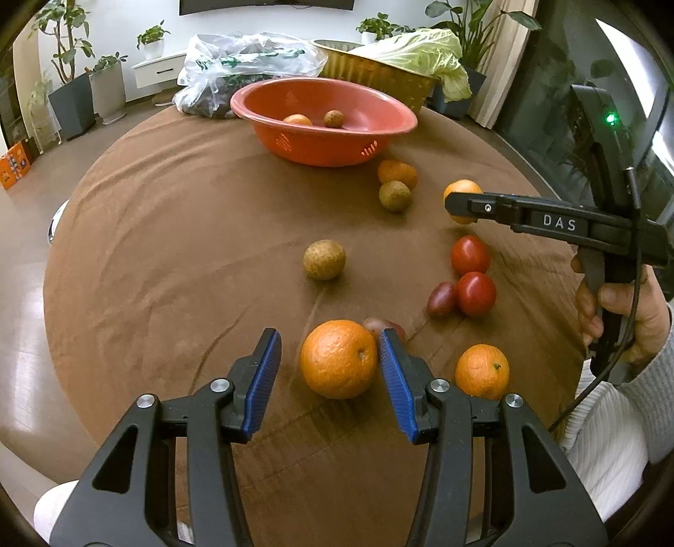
Pick the item nearer the photo's left edge: the dark red oval fruit @ <476, 291> or the small brown fruit @ <324, 261>?
[a] the small brown fruit [b] the dark red oval fruit
Answer: [a]
If the image were rotated 180 degrees in its own plane, which side of the dark red oval fruit @ <476, 291> would the small brown fruit @ <324, 261> be on, left or right?
[a] right [b] left
Answer: [a]
